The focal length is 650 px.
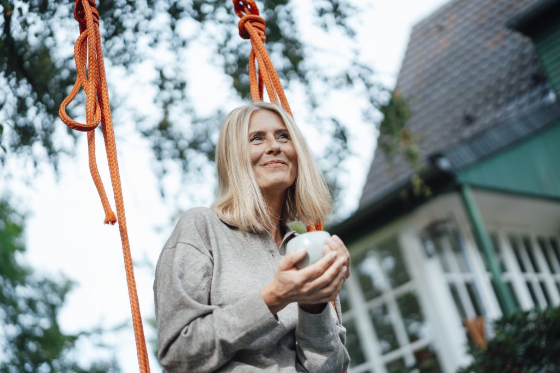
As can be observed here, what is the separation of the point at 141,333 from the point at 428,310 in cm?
662

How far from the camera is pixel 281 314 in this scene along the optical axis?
1692 mm

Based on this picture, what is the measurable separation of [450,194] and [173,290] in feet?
22.1

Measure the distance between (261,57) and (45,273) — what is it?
1745 centimetres

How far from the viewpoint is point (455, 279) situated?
316 inches

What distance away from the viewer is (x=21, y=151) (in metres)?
4.43

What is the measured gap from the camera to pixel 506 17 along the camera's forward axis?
34.8 ft

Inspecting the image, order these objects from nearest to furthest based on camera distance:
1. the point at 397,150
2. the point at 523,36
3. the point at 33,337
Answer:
the point at 397,150 → the point at 523,36 → the point at 33,337

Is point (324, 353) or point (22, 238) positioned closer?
point (324, 353)

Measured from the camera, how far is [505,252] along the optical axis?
8.68 metres

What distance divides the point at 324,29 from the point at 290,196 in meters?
3.49

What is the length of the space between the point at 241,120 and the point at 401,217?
6.47 m

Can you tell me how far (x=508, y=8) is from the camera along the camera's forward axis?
10.7 m

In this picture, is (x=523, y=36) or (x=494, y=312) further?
(x=523, y=36)

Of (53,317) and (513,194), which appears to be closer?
(513,194)

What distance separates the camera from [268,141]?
6.56 ft

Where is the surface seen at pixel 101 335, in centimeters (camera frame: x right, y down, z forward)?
(-480, 403, 1764)

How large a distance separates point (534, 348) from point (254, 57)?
12.8 feet

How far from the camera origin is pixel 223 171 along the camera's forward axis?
1976 millimetres

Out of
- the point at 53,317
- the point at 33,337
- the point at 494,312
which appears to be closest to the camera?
the point at 494,312

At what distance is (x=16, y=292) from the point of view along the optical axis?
606 inches

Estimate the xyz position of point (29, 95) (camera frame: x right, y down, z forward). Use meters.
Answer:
(-1.63, -0.59, 4.26)

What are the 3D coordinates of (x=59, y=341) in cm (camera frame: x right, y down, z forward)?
(-488, 343, 1446)
